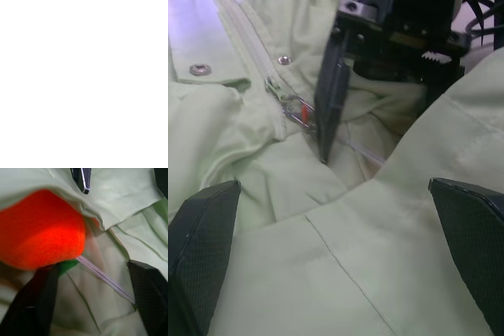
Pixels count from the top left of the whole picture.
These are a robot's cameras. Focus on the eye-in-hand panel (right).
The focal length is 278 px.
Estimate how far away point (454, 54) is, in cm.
14.3
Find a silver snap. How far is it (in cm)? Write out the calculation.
Location: (199, 69)
Opposite edges: (189, 70), (211, 70)
Size in the image = 211 - 189 = 22 px
Actual size ≈ 1.3 cm
Depth = focal length × actual size / size in the image = 278 × 1.3 / 22 = 16.4 cm
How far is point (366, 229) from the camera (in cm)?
11.5
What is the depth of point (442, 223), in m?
0.093
